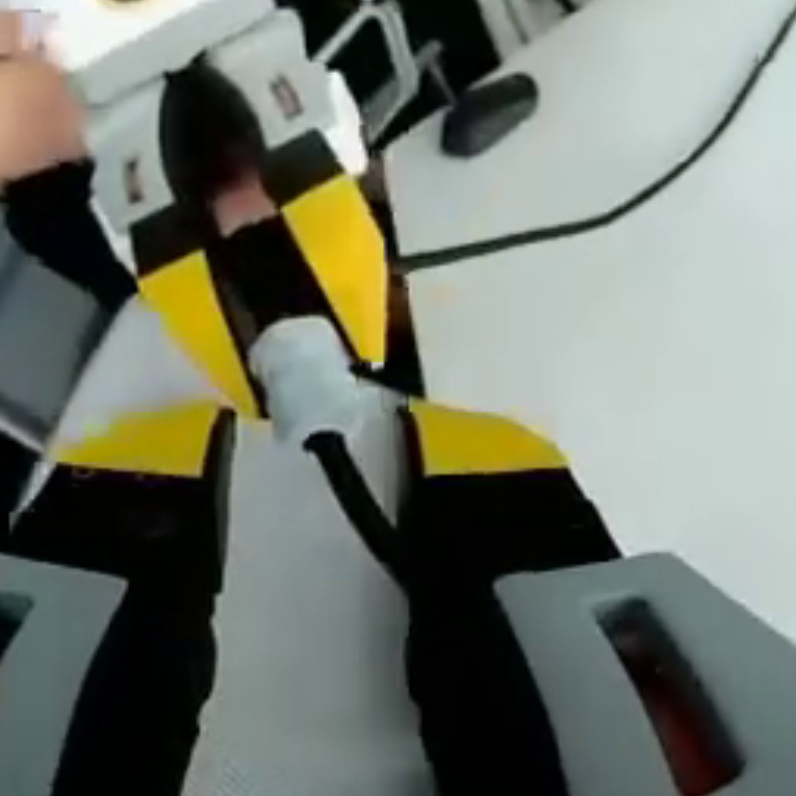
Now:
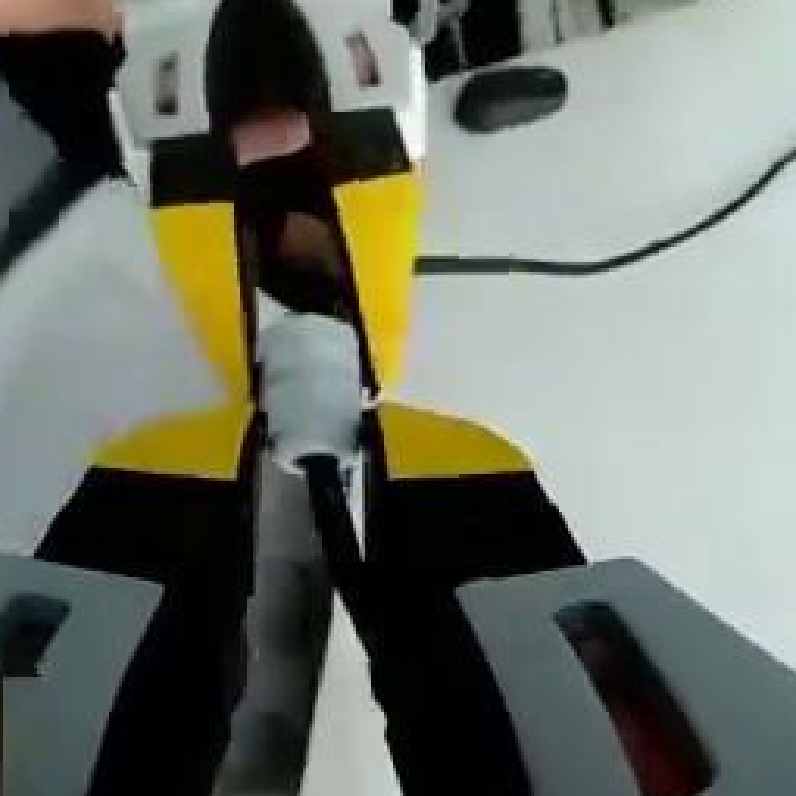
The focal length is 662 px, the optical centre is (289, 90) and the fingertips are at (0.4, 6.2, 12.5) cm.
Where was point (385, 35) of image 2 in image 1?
[303, 73]
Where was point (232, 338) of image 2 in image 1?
[232, 366]
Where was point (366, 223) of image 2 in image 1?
[317, 228]
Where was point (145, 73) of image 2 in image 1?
[114, 175]
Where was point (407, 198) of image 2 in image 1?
[351, 197]
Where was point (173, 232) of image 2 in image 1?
[163, 296]
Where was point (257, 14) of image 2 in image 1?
[192, 92]
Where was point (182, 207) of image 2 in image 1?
[163, 270]
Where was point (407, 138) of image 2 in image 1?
[337, 148]
